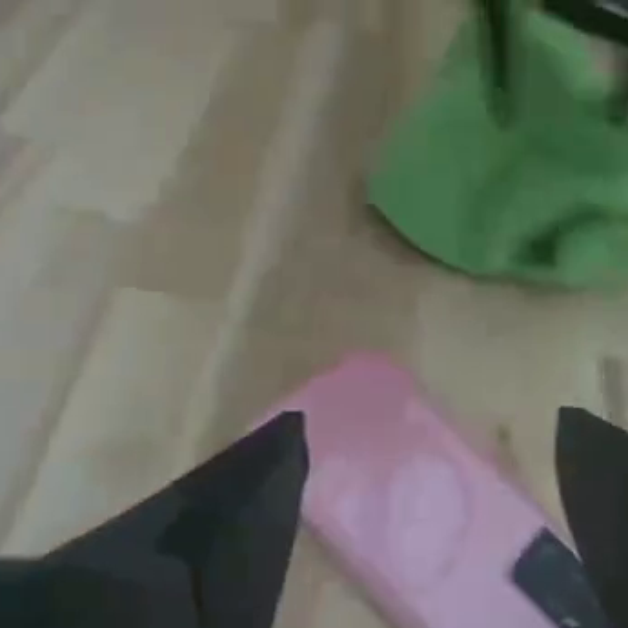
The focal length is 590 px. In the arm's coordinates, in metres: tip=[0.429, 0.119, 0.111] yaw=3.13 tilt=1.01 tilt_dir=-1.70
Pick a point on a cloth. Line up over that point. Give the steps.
Cloth: pixel (543, 162)
Where the gripper would land: (338, 588)
Offset right in the picture: about 0.079 m
Offset up in the picture: about 0.173 m
Picture right, in the arm's axes = (cos(yaw), sin(yaw)) = (cos(3.13), sin(3.13)) = (-1.000, 0.012)
Picture up, in the arm's axes = (-sin(yaw), cos(yaw)) = (-0.012, -1.000)
Move = offset right * picture right + offset up * picture up = 0.079 * (-1.000, 0.012) + 0.173 * (-0.012, -1.000) = (-0.081, -0.172) m
Target = tip + move = (0.429, 0.119) + (-0.081, -0.172) = (0.348, -0.053) m
Distance to move = sqrt((-0.081)^2 + (-0.172)^2) = 0.190 m
Already lined up (within 0.02 m)? 0.190 >= 0.02, so no
